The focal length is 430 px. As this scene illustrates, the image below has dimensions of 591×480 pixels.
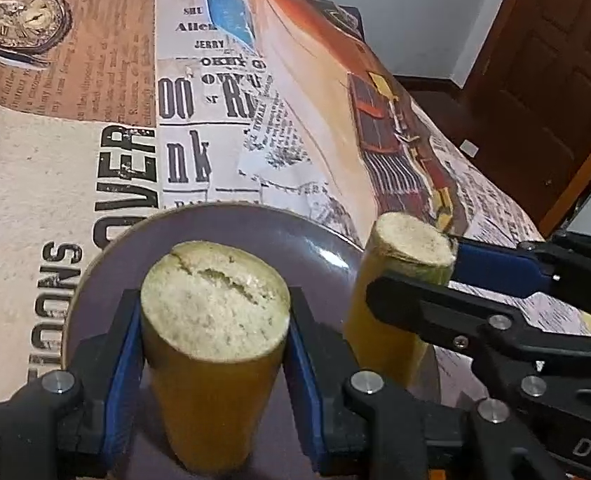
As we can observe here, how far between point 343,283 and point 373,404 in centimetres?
18.4

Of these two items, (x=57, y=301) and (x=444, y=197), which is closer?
(x=57, y=301)

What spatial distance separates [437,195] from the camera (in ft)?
1.198

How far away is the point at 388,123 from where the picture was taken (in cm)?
42.5

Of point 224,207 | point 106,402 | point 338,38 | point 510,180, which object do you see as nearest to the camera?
point 106,402

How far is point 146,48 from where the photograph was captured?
37.3 cm

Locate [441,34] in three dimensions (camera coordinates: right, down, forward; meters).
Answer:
(0.743, -0.948, 1.832)

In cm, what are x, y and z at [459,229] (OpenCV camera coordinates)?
(14.0, -0.6, 34.8)

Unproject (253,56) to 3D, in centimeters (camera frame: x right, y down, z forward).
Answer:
(-3.8, -18.3, 40.3)

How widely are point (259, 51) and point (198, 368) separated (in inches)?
15.36

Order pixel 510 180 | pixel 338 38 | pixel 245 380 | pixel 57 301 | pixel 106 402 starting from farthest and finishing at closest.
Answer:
pixel 510 180
pixel 338 38
pixel 57 301
pixel 245 380
pixel 106 402

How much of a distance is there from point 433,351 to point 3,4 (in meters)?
0.475

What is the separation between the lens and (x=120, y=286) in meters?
0.196

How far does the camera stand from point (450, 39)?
6.200 ft

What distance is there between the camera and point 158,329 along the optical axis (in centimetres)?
8.8

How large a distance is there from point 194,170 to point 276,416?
181 millimetres

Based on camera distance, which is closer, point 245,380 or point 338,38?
point 245,380

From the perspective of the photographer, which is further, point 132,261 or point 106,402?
point 132,261

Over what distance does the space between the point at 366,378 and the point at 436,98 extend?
222.1 centimetres

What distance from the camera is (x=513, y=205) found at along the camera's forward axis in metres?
0.407

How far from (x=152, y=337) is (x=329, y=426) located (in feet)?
0.145

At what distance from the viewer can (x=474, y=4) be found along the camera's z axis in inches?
69.97

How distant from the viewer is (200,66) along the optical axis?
1.233ft
